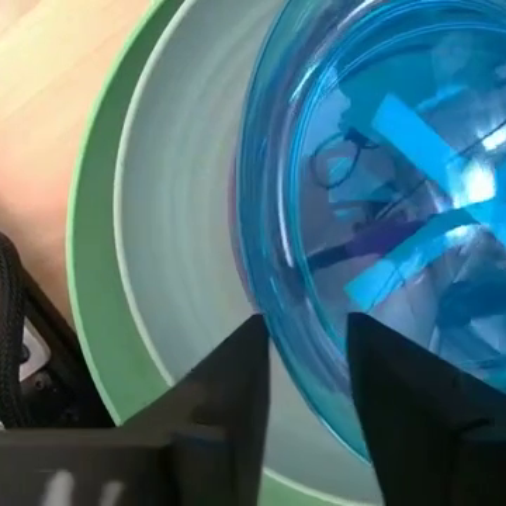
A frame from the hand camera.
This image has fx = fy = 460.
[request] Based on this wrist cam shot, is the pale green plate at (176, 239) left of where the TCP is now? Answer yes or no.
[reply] yes
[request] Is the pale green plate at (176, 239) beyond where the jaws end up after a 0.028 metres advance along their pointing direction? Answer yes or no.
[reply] yes
